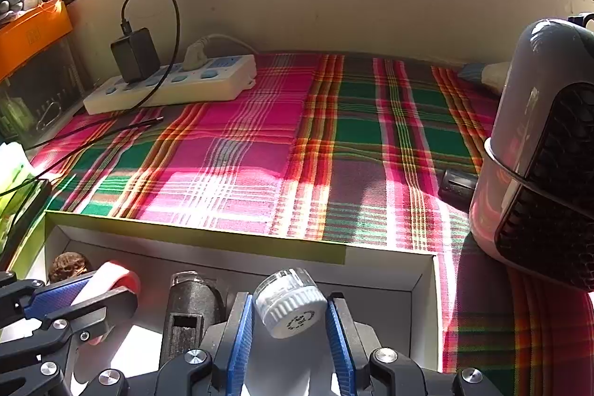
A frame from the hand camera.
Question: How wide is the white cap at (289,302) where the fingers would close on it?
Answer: Around 2.6 centimetres across.

